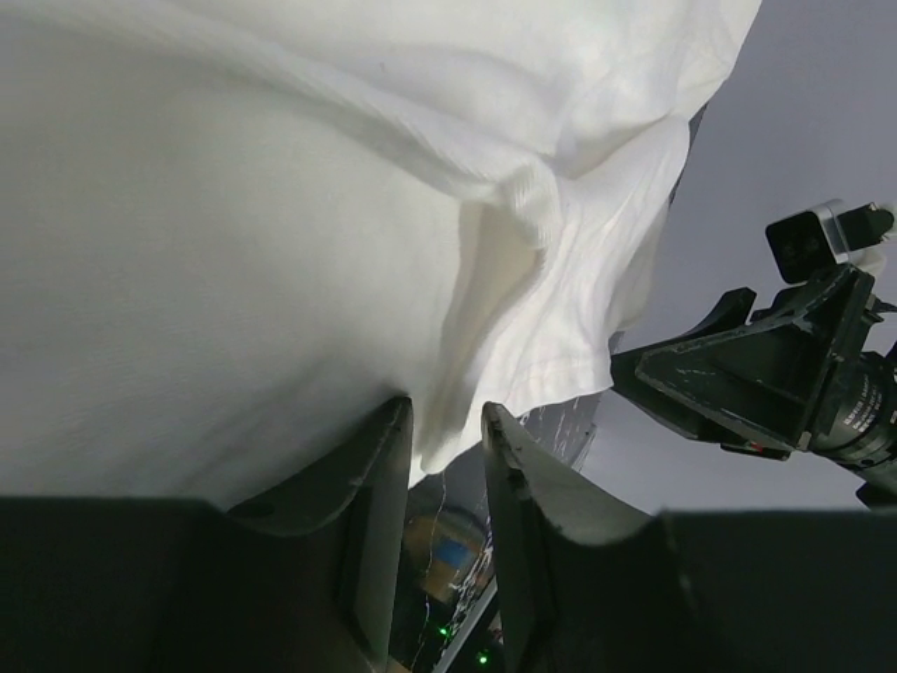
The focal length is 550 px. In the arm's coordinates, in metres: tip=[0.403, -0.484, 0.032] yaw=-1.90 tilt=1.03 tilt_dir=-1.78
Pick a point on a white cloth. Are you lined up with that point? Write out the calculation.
White cloth: at (288, 213)
Where the gripper would land if it went straight down: (421, 401)
Offset right in the picture ≈ -0.032 m
Offset up in the picture ≈ 0.074 m
Picture right, in the arm's axes = (cos(yaw), sin(yaw)) = (cos(-1.90), sin(-1.90)) = (-0.323, -0.946)
Picture up, in the arm's axes = (-sin(yaw), cos(yaw)) = (0.946, -0.323)
Move = offset right × picture right + offset up × picture up = -0.032 × (-0.323, -0.946) + 0.074 × (0.946, -0.323) = (0.080, 0.006) m
New position = tip + move = (0.403, -0.484) + (0.080, 0.006) = (0.483, -0.478) m
Distance to move = √(0.080² + 0.006²) = 0.080 m
Lined up (within 0.02 m)? 0.080 ≥ 0.02, so no
